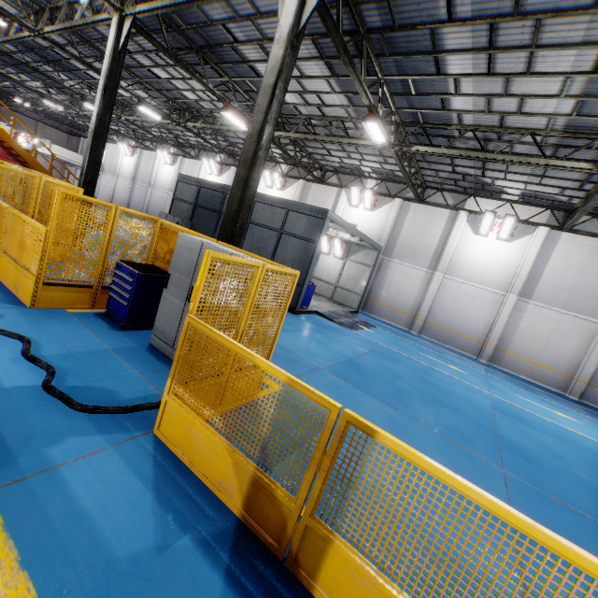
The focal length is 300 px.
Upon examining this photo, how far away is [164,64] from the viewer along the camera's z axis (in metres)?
15.0

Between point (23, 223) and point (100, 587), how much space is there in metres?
6.59

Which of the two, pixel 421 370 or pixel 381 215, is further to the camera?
pixel 381 215

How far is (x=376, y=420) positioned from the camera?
572cm

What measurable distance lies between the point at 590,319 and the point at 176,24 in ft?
74.9

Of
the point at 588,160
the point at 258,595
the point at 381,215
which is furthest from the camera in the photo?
the point at 381,215

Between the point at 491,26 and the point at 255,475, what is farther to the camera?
the point at 491,26

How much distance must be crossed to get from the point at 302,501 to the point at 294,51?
323 inches

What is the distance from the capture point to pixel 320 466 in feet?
8.03

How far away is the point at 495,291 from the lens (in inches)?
675

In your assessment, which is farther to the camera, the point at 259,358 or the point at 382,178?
the point at 382,178

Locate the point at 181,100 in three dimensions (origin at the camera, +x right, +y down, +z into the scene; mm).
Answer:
(-7384, -12503, 18828)

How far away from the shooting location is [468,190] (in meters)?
17.7

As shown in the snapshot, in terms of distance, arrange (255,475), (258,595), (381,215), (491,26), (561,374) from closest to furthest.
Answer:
(258,595) → (255,475) → (491,26) → (561,374) → (381,215)

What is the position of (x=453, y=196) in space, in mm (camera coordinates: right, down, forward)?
(9560, -6325, 18484)

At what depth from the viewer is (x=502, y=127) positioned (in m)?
10.9

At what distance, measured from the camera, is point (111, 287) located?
6.12m

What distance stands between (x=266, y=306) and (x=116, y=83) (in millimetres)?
11253

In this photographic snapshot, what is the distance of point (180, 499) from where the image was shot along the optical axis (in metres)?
2.83

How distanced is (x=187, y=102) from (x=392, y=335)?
1911cm

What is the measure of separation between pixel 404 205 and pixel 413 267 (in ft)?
14.0

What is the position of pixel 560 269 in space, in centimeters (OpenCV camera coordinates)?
(1375, -155, 1574)

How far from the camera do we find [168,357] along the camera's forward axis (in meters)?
5.43
